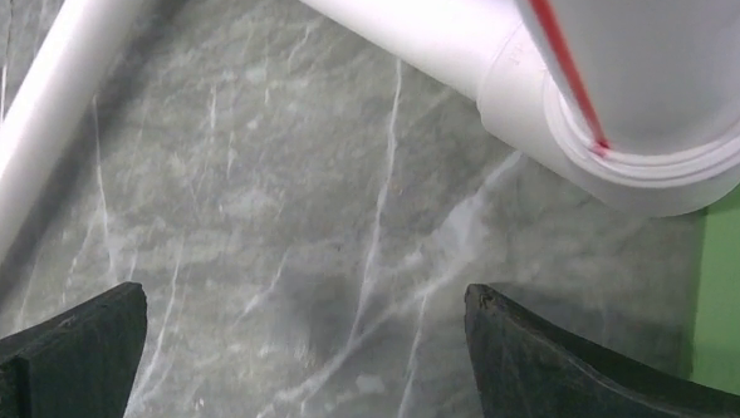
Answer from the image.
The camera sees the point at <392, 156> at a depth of 0.174 m.
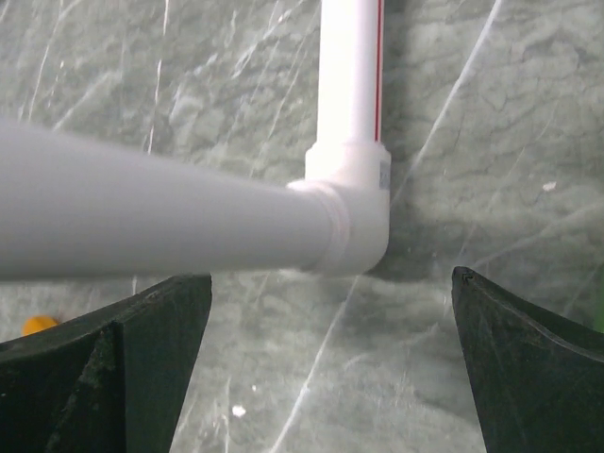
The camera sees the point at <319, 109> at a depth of 0.159 m.
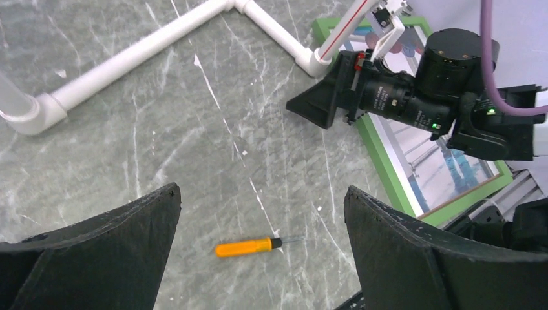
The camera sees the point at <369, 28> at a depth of 0.604 m.
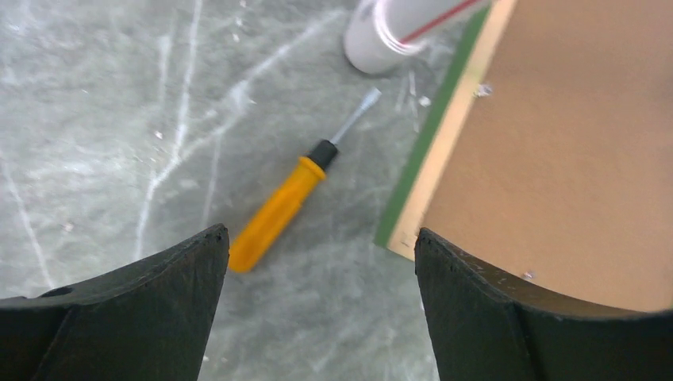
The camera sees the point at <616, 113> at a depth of 0.282 m.
